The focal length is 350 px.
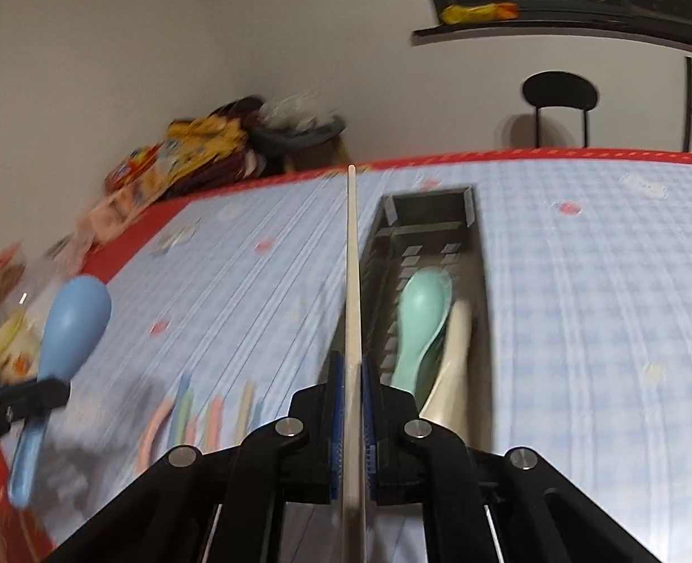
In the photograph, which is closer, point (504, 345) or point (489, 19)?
point (504, 345)

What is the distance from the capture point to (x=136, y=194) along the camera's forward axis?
2.440 ft

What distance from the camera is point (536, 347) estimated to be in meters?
0.207

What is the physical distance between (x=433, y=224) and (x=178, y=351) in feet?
0.952

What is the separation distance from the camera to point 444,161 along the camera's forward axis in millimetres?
474

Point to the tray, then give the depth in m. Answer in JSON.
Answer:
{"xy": [477, 258], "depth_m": 0.240}

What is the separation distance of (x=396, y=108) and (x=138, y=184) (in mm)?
888

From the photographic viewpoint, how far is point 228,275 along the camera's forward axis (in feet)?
1.287

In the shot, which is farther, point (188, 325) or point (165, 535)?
point (188, 325)

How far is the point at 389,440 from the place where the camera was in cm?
7.9

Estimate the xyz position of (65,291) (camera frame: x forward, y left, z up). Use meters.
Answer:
(0.149, 0.160, -0.007)

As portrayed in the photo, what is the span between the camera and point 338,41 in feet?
3.315

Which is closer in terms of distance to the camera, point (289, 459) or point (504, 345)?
point (289, 459)

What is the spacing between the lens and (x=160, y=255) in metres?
0.504

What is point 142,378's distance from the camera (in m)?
0.292

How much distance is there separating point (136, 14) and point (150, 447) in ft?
4.169

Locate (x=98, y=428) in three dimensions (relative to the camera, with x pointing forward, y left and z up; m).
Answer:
(0.250, 0.241, -0.144)

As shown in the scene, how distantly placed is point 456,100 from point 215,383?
1.157 meters

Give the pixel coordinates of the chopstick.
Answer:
(352, 263)
